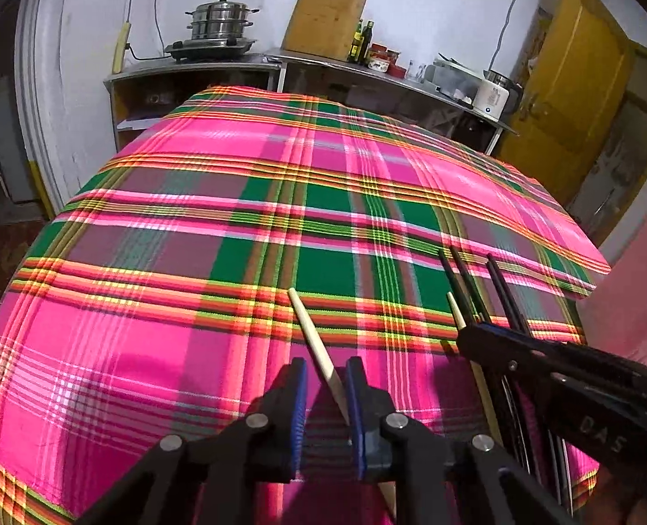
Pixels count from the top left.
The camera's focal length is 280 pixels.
Using depth, how far is the spot at (465, 306) from the spot at (295, 228)? -> 4.8 inches
How far away from the viewer does the spot at (241, 62) sit? -> 32.3 inches
Camera-to-spot at (374, 203) range? -> 8.8 inches
Of the spot at (465, 306) and the spot at (87, 278), which one is farther from the camera? -> the spot at (465, 306)
Now find how far the spot at (241, 62) is from the spot at (97, 400). -> 43.5 inches
depth check: the spot at (97, 400) beyond the spot at (469, 371)? (yes/no) -> no
distance camera the spot at (295, 228) -> 7.3 inches
